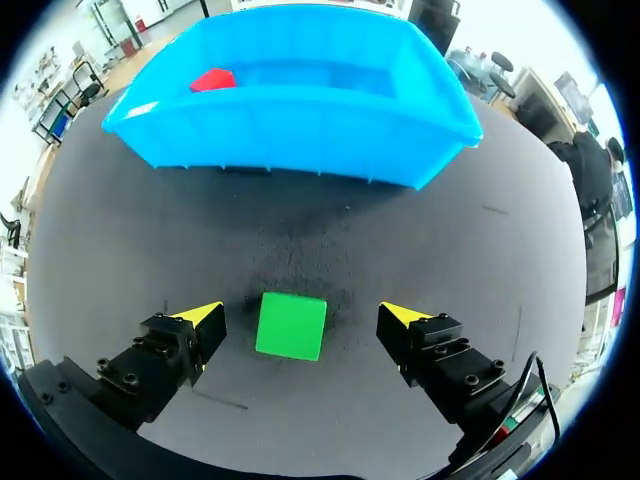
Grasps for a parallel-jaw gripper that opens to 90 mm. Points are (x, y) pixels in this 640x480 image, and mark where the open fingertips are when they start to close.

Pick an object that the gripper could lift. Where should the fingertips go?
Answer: [[247, 312], [340, 327]]

